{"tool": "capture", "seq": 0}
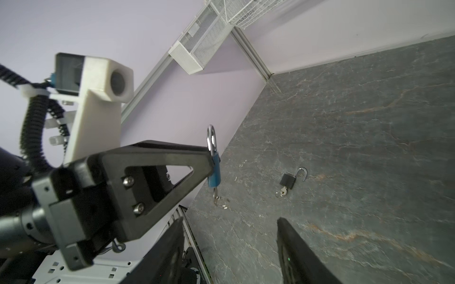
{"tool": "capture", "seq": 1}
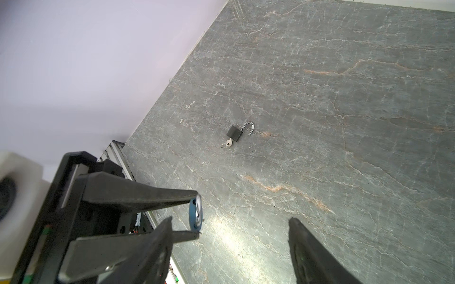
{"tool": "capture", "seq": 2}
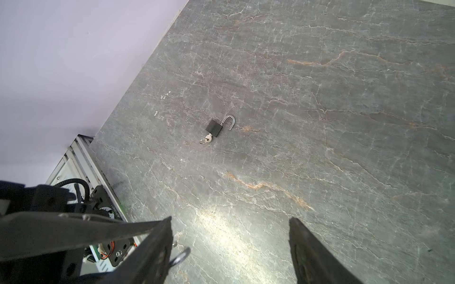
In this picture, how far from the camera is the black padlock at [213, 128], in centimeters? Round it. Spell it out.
thirty-seven centimetres
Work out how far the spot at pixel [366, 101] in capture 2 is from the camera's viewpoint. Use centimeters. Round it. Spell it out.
twenty-eight centimetres
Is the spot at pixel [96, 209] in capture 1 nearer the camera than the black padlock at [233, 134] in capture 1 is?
yep
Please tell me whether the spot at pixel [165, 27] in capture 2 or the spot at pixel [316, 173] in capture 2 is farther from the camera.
the spot at pixel [165, 27] in capture 2
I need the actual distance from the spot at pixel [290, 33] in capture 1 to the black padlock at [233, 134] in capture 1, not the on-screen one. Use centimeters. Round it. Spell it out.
thirty centimetres
